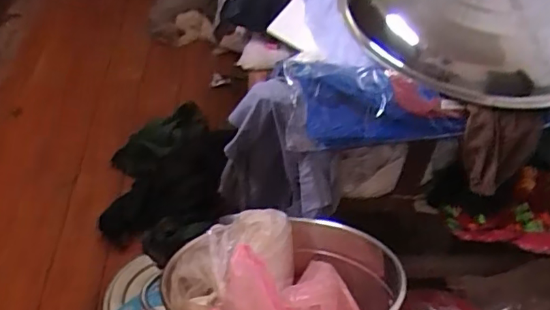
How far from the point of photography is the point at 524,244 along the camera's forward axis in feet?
3.931

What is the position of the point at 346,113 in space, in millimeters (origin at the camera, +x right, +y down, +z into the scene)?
(135, -79, 1026)

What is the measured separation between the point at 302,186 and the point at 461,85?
1.257 ft

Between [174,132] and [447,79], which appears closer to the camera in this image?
[447,79]

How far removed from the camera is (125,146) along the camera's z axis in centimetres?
191.0

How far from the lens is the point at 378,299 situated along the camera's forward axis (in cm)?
93.7

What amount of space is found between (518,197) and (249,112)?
620 mm

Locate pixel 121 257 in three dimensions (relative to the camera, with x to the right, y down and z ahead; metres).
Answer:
(-0.513, 0.343, 1.816)

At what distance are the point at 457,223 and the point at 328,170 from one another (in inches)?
14.14

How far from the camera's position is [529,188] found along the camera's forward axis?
1.201 meters

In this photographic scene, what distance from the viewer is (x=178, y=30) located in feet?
8.530

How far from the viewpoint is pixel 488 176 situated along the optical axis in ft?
3.599

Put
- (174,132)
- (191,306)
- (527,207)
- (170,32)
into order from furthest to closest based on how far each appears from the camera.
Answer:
(170,32) > (174,132) > (527,207) > (191,306)

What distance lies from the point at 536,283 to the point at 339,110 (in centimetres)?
85.8

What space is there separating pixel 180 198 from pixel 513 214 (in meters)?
0.933

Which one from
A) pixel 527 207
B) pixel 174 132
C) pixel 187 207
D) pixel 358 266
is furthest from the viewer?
pixel 174 132

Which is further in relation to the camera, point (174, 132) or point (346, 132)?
point (174, 132)

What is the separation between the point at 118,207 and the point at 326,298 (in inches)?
46.43

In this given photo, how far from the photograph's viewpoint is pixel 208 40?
2.447 m

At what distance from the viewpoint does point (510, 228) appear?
120.8 centimetres

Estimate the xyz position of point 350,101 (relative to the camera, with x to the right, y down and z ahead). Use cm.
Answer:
(14.2, -10.1, 102.4)

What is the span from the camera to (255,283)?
0.821 meters

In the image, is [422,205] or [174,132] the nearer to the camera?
[422,205]
